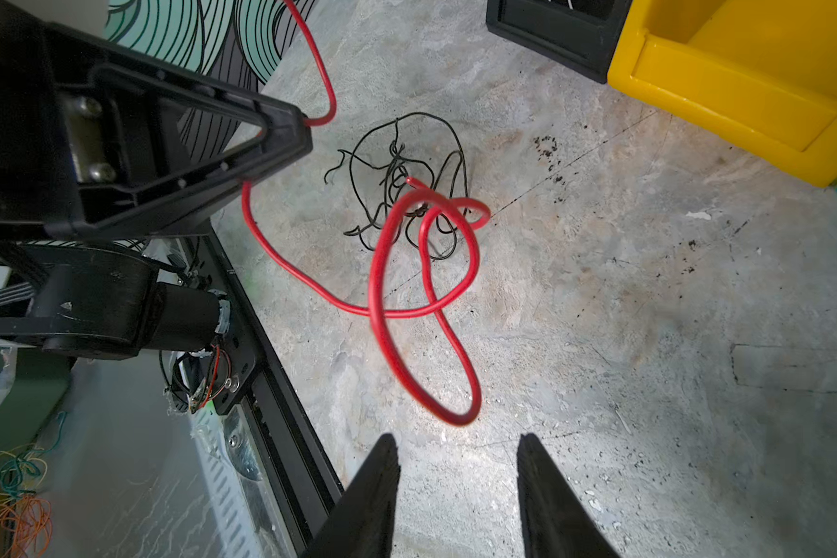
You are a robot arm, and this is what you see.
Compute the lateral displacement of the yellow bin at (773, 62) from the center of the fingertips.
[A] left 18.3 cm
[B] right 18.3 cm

B

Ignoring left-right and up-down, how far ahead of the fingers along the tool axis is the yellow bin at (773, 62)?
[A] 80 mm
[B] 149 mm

B

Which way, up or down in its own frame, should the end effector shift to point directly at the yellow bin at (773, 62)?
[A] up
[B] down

A

